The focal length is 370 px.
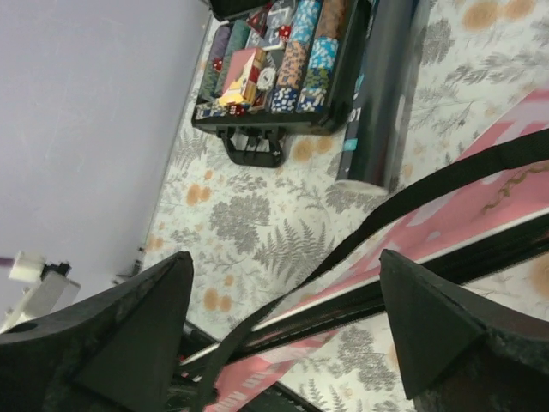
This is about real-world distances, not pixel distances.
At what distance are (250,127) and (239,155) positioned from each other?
0.061 meters

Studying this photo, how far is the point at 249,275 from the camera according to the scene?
602mm

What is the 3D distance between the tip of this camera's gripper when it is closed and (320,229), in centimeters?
38.4

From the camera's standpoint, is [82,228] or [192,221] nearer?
[192,221]

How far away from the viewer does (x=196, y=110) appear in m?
0.708

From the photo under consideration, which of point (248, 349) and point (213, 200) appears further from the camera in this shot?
point (213, 200)

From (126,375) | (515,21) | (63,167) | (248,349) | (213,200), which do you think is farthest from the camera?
(63,167)

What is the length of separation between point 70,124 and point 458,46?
0.731 meters

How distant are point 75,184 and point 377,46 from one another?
2.222ft

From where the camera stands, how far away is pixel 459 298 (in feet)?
0.298

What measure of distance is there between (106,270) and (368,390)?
688 mm

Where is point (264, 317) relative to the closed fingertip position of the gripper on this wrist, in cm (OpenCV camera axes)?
(-1.1, 6.1, 11.9)

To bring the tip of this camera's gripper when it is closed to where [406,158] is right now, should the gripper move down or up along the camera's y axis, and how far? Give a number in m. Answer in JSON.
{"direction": "up", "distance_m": 0.080}

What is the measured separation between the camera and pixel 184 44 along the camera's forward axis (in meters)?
0.927

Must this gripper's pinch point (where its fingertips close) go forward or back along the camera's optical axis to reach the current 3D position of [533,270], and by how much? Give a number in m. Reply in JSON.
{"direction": "forward", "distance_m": 0.197}

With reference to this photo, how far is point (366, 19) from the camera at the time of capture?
0.523 meters

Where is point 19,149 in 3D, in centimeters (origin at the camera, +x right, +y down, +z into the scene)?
(-49.3, -10.8, 73.0)

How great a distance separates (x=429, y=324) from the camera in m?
0.093

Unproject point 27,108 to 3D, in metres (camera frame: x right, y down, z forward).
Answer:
(-0.476, -0.187, 0.727)

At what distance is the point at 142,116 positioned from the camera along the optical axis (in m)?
0.886

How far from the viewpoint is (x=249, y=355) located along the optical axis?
27.6cm

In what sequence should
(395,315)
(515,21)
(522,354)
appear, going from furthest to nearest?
(515,21) → (395,315) → (522,354)

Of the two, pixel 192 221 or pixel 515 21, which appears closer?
pixel 515 21

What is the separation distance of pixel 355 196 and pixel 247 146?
0.224 metres

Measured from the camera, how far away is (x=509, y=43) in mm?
407

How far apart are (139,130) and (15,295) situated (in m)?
0.434

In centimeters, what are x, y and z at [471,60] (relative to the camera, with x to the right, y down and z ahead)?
(23.4, -17.3, 43.2)
